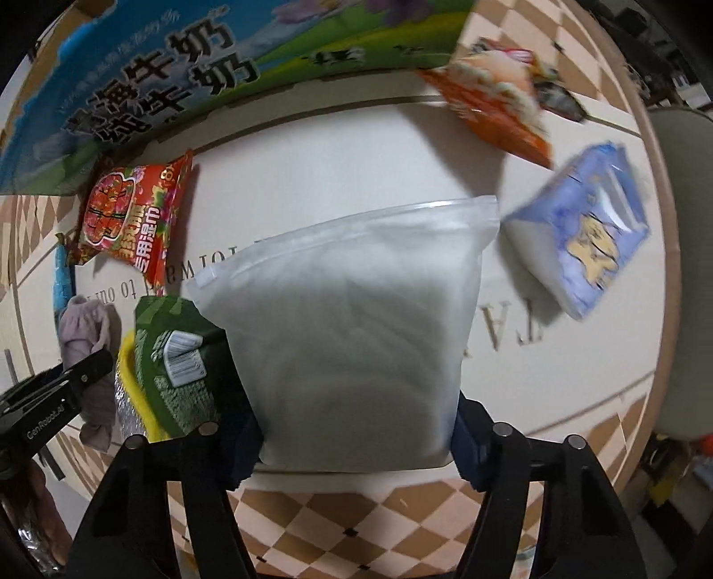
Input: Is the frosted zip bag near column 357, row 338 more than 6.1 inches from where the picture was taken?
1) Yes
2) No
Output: 2)
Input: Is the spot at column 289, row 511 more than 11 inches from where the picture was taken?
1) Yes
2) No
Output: 2)
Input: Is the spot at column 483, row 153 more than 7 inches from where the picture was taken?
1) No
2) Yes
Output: 1)
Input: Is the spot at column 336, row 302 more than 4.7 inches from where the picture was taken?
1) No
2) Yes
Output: 1)
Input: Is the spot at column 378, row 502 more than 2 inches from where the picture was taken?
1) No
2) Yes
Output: 2)
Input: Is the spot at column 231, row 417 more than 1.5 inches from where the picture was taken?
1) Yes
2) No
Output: 1)
